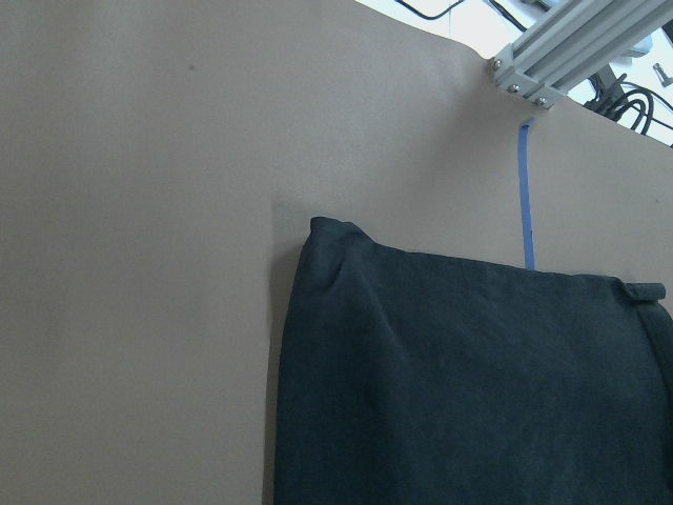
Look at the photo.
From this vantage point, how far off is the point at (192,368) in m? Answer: About 0.255 m.
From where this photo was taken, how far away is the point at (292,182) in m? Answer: About 0.317 m.
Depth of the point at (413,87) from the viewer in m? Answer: About 0.390 m.
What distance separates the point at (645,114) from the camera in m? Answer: About 0.585 m.
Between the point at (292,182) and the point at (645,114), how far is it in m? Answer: About 0.496 m.
